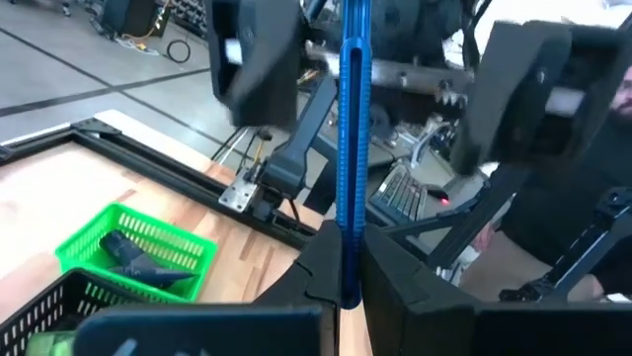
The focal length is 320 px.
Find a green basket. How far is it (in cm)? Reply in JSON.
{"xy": [181, 251], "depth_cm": 45.2}
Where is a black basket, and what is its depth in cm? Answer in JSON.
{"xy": [80, 293], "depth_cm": 33.1}
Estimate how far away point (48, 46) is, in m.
2.73
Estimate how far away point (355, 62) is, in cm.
9.4
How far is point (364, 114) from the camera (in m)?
0.10
